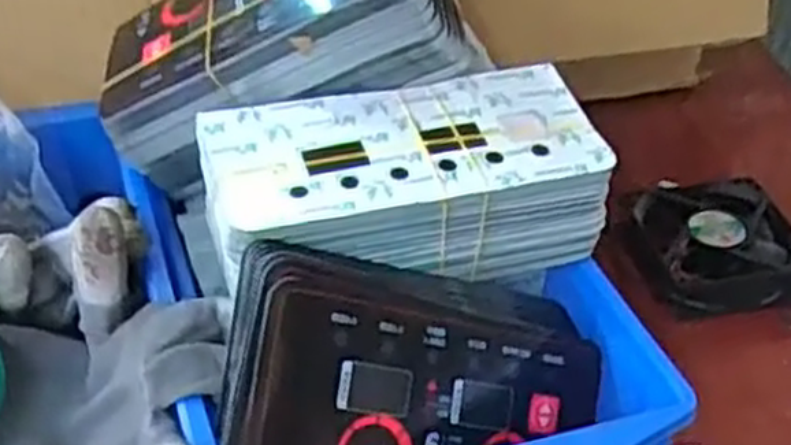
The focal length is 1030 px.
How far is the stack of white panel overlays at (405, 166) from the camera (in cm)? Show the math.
Opposite edges: (207, 216), (617, 157)
Physical size ≈ 16.9 cm
Apparent size = √((617 − 207)² + (216 − 157)²) = 414 px
Distance = focal length × physical size / apparent size = 1030 × 16.9 / 414 = 42.0 cm
